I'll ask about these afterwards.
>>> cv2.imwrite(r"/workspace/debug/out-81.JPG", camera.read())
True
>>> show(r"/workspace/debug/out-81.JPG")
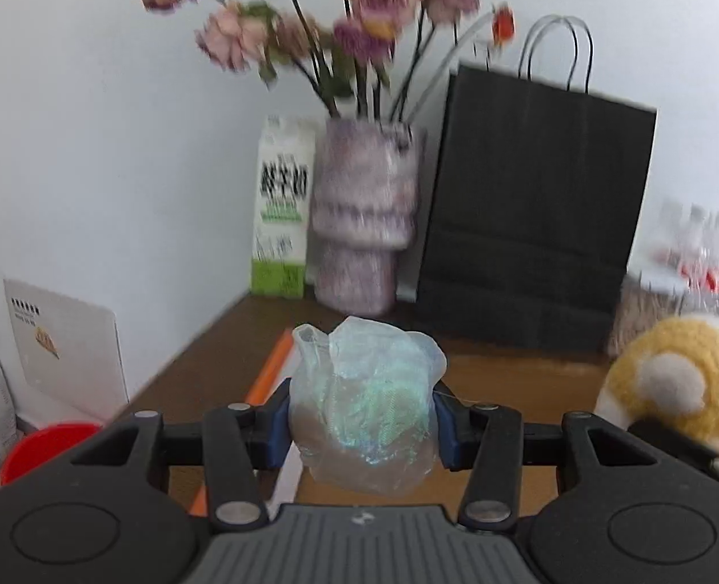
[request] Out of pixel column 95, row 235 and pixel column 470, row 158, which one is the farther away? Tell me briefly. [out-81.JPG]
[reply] Pixel column 95, row 235 is the more distant one.
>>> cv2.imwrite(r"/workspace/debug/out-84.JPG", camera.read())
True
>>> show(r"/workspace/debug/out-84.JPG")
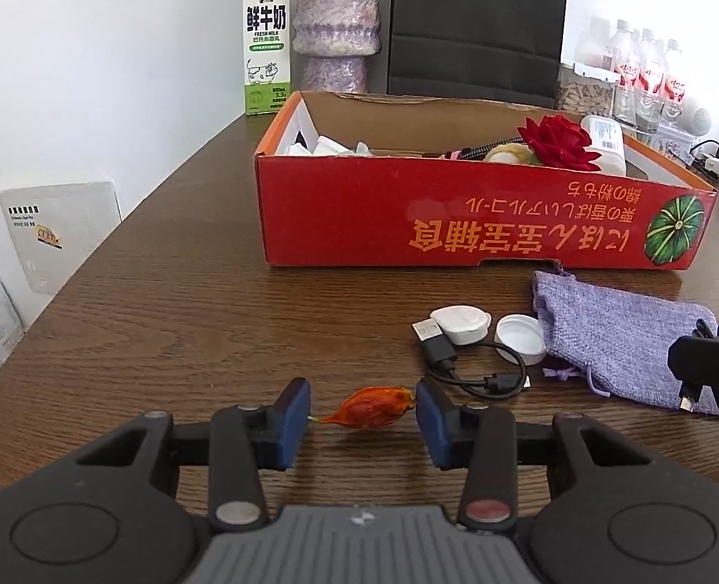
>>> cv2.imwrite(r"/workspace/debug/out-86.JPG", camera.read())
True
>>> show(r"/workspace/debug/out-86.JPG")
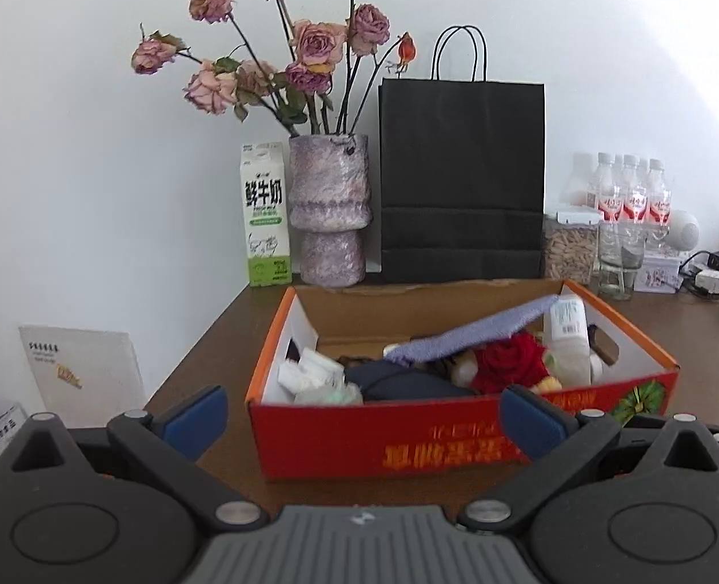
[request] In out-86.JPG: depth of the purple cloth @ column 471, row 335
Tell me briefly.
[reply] Estimated at 32.5 cm.
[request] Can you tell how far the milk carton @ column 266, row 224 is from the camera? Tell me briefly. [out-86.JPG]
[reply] Somewhere near 67.8 cm.
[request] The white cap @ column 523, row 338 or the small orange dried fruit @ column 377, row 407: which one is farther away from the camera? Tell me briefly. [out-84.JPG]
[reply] The white cap is further.
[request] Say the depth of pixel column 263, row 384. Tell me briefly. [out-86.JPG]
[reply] The depth is 28.7 cm.
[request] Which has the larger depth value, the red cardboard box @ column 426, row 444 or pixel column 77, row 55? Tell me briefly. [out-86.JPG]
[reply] Probably pixel column 77, row 55.
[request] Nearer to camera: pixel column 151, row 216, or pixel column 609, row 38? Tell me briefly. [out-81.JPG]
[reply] The nearer one is pixel column 609, row 38.
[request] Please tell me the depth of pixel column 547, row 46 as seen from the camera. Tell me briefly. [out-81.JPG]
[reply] The camera is 47.4 cm from pixel column 547, row 46.
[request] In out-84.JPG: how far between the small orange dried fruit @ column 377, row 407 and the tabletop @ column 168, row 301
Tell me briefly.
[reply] It comes to 14.8 cm.
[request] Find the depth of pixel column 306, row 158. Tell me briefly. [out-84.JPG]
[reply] Somewhere near 21.6 cm.
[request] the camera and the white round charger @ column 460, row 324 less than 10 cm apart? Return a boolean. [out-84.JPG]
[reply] false
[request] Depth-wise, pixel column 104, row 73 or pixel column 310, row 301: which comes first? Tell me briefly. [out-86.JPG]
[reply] Pixel column 310, row 301 is nearer.
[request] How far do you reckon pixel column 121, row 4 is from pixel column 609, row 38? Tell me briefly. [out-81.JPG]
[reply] I'd say 80.7 cm.
